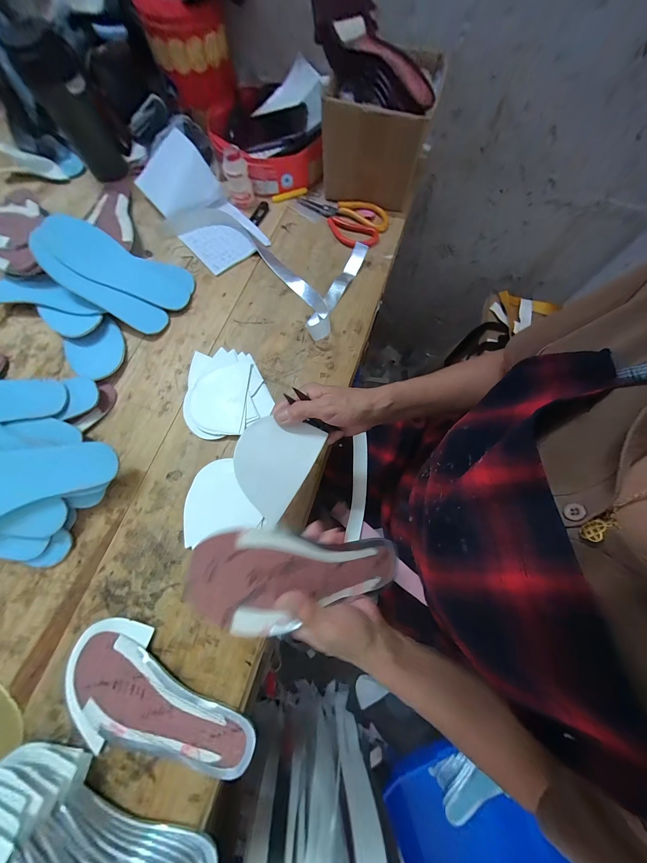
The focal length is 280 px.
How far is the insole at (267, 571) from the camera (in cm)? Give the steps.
Endpoints: (185, 581), (393, 580)
Real size ≈ 19.9 cm
Size in the image = √((393 - 185)² + (581 - 580)²) = 208 px
Distance = focal length · real size / size in the image = 280 · 19.9 / 208 = 26.8 cm
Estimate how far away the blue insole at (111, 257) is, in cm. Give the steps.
Endpoints: (37, 227), (190, 299)
Real size ≈ 28.5 cm
Size in the image = √((190 - 37)² + (299 - 227)²) = 169 px
Distance = focal length · real size / size in the image = 280 · 28.5 / 169 = 47.2 cm
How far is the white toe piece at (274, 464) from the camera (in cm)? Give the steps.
Endpoints: (318, 429), (263, 525)
Real size ≈ 12.8 cm
Size in the image = √((318 - 263)² + (525 - 429)²) = 111 px
Distance = focal length · real size / size in the image = 280 · 12.8 / 111 = 32.3 cm
